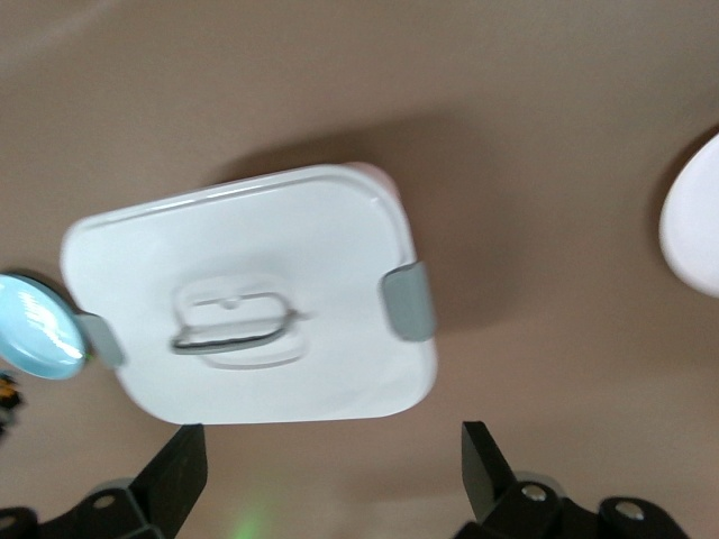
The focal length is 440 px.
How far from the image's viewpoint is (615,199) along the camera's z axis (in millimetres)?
426

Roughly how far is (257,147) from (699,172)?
0.435 metres

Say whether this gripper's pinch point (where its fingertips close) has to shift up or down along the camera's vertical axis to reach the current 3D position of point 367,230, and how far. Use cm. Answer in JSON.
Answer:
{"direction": "up", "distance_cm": 9.1}

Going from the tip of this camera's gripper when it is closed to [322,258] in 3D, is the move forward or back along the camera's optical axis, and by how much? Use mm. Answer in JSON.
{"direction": "forward", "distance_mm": 186}

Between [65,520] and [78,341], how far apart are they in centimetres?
67.1

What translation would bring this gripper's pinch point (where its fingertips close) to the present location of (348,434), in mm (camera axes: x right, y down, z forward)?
(-9, 181, 478)

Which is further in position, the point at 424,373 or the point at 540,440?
the point at 540,440

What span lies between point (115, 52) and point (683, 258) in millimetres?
625

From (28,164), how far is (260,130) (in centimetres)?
32.5

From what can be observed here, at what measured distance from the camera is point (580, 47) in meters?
0.377

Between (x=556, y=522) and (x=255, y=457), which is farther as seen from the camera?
(x=255, y=457)

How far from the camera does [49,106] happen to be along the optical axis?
50.5 centimetres

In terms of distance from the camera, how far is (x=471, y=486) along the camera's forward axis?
13.2 centimetres

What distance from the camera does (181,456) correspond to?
12.9 centimetres

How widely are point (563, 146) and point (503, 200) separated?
7.4 centimetres

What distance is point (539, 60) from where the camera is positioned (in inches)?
15.25

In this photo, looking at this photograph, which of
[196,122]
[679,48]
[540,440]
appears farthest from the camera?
[540,440]

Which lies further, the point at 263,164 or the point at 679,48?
the point at 263,164

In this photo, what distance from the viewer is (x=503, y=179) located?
17.29 inches

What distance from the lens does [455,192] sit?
0.455m

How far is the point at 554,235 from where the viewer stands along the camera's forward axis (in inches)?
17.84

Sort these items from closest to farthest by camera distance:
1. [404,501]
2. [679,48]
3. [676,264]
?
[679,48], [676,264], [404,501]

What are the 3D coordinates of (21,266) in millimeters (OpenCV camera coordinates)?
(-497, -7, 629)

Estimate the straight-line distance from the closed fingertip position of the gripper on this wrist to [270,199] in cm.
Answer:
21.6

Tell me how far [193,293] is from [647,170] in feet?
1.440

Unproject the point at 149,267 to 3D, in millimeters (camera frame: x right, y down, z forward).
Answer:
(-191, -3, 389)

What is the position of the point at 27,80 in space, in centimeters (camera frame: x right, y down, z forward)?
(-38.6, -22.0, 49.7)
